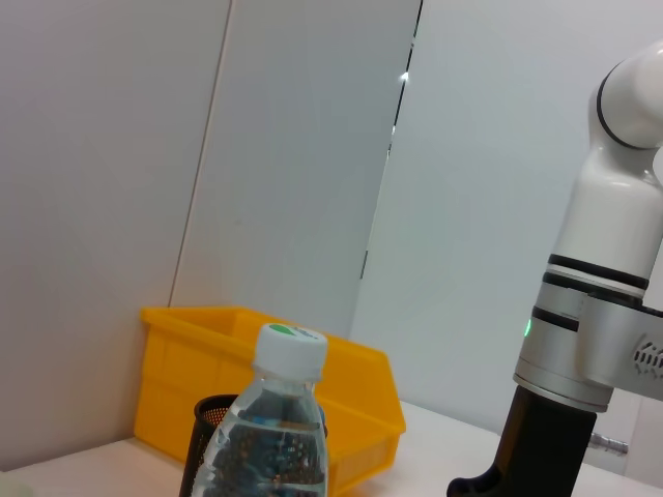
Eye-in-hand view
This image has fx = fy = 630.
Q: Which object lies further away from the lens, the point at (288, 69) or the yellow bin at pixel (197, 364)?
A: That would be the point at (288, 69).
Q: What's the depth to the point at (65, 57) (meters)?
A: Roughly 0.451 meters.
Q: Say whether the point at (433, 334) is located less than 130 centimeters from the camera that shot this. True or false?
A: true
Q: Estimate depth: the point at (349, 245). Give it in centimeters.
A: The point at (349, 245) sits about 91.2 centimeters away.
